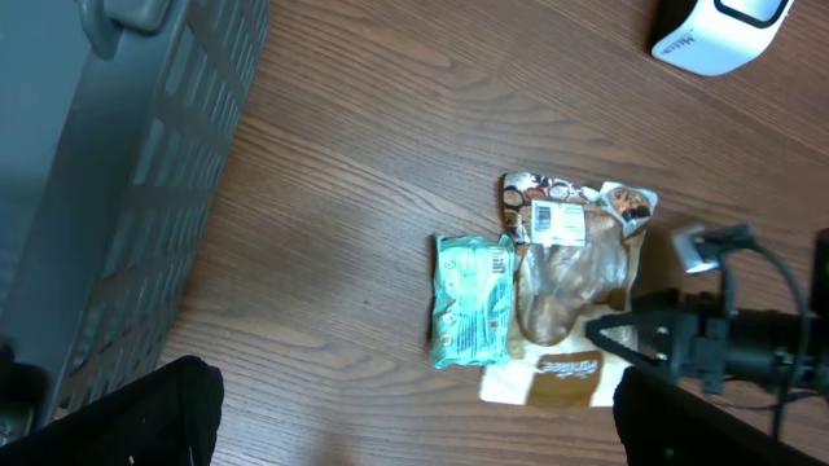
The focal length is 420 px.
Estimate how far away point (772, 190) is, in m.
0.47
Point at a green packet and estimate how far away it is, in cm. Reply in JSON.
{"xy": [476, 260], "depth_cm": 38.1}
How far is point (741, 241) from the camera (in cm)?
33.6
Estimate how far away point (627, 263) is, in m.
0.41
